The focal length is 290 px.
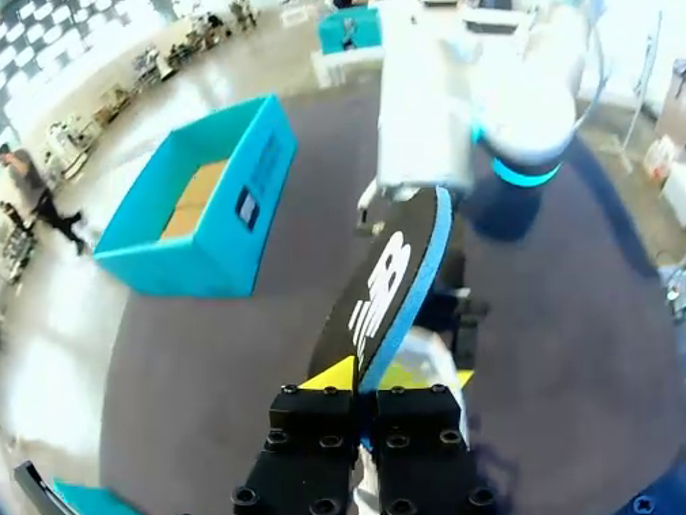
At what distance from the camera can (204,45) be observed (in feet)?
17.570

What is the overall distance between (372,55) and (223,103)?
2.894m

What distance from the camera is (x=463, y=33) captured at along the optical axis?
224mm

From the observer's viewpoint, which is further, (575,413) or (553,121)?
(575,413)

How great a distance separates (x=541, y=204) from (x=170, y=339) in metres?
0.640

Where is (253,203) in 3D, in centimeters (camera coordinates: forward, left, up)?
(42.8, 14.0, 8.3)

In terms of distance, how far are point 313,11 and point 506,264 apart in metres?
7.185

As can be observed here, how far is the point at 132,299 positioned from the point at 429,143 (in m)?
0.608

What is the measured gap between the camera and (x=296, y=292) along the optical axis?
1.298 feet

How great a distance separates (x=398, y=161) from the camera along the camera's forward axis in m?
0.241

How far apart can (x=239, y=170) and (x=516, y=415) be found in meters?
0.478

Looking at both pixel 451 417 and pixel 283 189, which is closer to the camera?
pixel 451 417

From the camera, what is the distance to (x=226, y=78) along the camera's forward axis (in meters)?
3.861

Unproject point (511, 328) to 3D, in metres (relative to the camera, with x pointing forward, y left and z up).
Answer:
(0.292, -0.198, -0.086)

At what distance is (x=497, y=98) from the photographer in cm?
21.3

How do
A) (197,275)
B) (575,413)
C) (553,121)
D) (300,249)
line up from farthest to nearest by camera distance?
(300,249) → (197,275) → (575,413) → (553,121)

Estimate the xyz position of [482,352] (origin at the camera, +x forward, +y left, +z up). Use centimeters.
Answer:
(28.8, -15.8, -11.1)

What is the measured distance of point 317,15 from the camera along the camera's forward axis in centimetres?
466.0

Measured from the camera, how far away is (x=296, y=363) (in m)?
0.339

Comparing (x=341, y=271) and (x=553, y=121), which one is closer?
(x=553, y=121)

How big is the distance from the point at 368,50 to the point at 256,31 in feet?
21.664

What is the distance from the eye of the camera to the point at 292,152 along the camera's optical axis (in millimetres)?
575

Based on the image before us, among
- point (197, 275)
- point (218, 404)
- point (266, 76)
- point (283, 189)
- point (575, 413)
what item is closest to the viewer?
point (575, 413)
